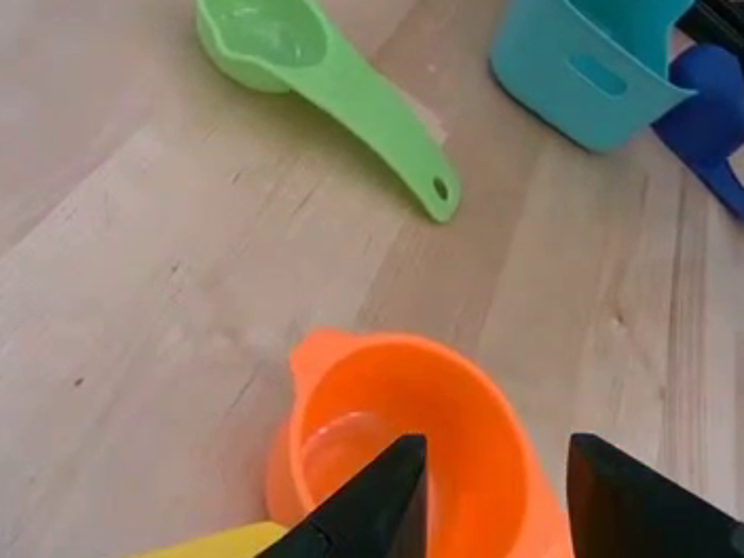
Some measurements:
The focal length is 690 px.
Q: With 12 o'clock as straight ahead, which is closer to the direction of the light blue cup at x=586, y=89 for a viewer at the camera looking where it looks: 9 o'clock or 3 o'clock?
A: 3 o'clock
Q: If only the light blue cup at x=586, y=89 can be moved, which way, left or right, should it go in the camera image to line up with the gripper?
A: left
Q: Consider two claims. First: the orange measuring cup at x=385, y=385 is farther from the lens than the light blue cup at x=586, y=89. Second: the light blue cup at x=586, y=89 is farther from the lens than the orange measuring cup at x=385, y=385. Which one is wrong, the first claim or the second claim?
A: the first claim
